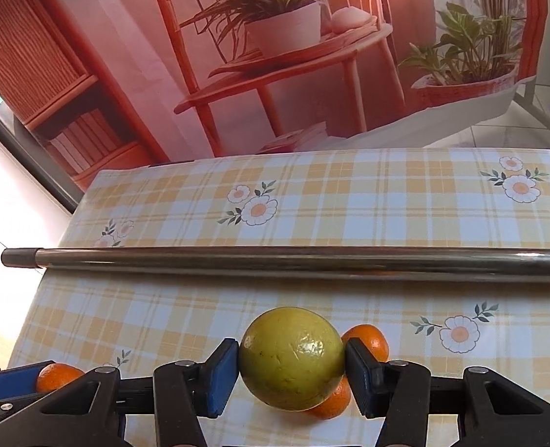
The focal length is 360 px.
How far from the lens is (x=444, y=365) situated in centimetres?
22.6

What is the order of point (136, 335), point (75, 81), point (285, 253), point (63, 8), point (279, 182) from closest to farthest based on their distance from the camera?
point (285, 253)
point (136, 335)
point (279, 182)
point (63, 8)
point (75, 81)

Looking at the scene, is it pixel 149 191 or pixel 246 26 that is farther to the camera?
pixel 246 26

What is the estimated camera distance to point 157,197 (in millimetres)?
451

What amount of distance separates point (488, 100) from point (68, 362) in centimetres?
104.8

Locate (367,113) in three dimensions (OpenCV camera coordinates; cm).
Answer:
(20.5, -25.2, 78.4)

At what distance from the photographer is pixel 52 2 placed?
0.428 metres

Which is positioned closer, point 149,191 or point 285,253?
point 285,253

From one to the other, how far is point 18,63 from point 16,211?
789mm

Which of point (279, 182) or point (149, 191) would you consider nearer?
point (279, 182)

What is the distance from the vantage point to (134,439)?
0.852 feet

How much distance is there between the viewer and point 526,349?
0.685 feet

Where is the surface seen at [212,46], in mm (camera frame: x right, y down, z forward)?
(-112, -317, 593)

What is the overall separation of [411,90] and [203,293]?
2.265 feet

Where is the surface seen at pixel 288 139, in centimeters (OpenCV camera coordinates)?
(2.9, -18.3, 78.6)

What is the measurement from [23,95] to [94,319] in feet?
1.507

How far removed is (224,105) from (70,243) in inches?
15.44

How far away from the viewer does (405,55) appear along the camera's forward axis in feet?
2.299

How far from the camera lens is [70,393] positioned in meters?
0.072

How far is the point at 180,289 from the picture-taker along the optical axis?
1.128 feet

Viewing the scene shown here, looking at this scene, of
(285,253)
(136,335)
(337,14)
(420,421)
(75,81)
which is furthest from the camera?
(337,14)

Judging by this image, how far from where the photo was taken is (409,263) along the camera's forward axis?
0.259 m

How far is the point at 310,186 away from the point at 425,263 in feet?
0.515
